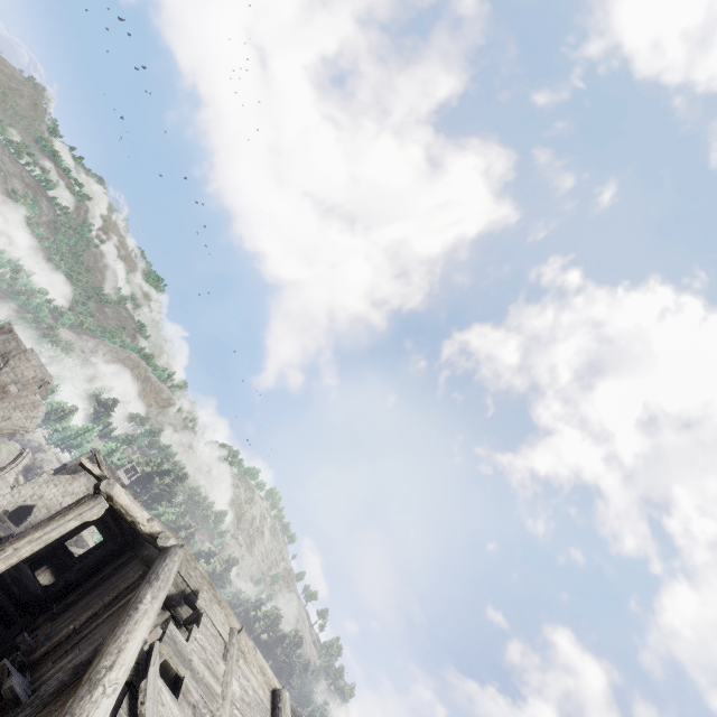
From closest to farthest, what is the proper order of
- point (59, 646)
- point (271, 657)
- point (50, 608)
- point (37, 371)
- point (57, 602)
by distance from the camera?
point (59, 646), point (50, 608), point (57, 602), point (37, 371), point (271, 657)

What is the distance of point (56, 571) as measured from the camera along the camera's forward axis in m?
12.4

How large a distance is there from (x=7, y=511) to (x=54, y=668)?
25262 mm

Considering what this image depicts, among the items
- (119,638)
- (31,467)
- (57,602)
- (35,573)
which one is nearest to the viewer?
(119,638)

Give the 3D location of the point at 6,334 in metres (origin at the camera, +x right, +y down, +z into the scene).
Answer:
(-30.74, -2.10, 31.28)

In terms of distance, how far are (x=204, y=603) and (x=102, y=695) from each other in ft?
13.2

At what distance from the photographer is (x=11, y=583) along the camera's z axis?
393 inches

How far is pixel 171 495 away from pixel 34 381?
164 feet

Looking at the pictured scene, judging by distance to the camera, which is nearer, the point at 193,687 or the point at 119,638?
the point at 119,638

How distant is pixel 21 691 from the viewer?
18.4ft

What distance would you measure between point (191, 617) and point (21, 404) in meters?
31.5

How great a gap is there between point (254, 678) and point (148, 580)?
3.95 meters

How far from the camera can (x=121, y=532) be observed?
11.9m

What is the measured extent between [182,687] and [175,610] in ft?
22.8

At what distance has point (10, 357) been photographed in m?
31.0

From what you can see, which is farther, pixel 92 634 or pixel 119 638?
pixel 92 634

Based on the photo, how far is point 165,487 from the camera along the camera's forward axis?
73688 millimetres

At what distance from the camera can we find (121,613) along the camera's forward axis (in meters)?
7.11

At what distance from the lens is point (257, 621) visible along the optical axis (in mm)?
74375

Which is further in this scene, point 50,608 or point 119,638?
point 50,608

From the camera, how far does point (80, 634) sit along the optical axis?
7.18 meters

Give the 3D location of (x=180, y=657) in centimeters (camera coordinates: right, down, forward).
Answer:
(-340, 572, 687)

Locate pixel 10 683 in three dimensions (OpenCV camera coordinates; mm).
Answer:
(-5257, 4918, 5418)
